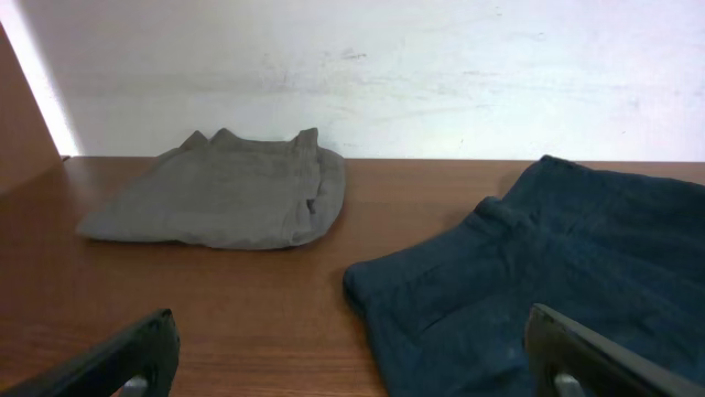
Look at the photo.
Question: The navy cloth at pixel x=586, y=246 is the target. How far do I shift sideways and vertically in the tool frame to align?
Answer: right: 10.2 inches and down: 5.9 inches

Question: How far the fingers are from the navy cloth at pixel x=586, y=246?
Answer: 15.7 inches

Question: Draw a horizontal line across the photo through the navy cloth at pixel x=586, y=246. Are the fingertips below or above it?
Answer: below

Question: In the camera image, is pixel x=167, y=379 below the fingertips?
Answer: yes

